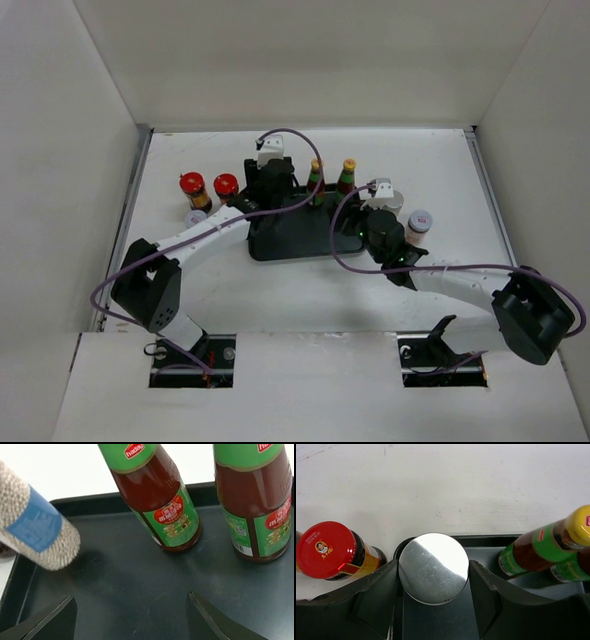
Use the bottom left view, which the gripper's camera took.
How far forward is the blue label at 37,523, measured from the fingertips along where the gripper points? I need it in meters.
Around 0.129 meters forward.
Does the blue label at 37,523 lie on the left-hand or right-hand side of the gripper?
left
